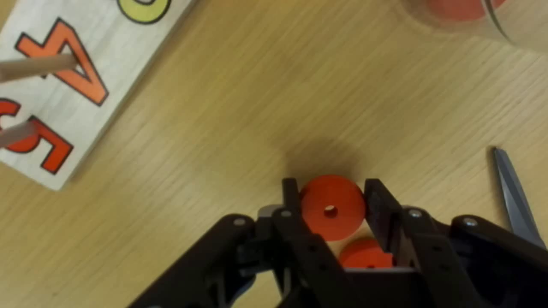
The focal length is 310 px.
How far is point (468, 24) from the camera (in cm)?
15.1
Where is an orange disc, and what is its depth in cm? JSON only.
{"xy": [332, 198], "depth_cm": 15.7}
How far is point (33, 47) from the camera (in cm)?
13.7
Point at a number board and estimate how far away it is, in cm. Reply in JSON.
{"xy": [113, 31], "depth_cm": 13.6}
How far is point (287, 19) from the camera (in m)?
0.15
